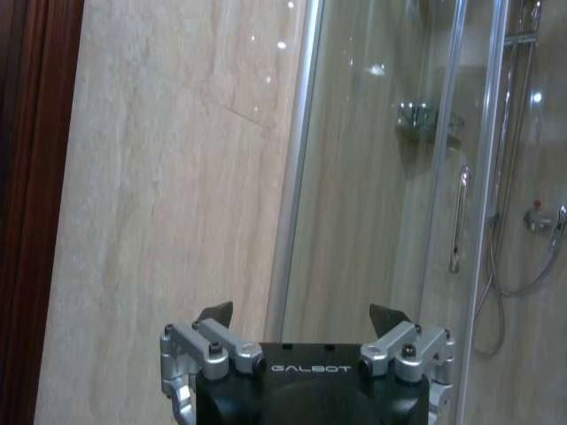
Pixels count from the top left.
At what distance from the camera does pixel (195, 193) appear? Roughly 61.2 centimeters from the viewpoint.
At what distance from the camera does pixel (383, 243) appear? Roughly 62.5 centimeters from the viewpoint.
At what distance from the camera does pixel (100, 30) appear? Roughly 46.9 centimeters from the viewpoint.
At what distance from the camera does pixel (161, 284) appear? Roughly 57.6 centimeters from the viewpoint.
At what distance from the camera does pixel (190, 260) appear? Roughly 61.6 centimeters from the viewpoint.
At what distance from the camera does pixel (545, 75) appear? Roughly 107.7 centimeters from the viewpoint.
